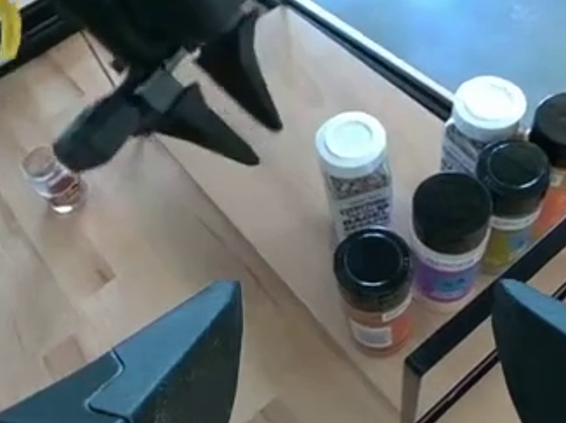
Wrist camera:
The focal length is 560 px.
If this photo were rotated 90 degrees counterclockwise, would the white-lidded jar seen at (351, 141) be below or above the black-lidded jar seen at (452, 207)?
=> below
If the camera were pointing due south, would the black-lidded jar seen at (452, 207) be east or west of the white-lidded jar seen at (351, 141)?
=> west
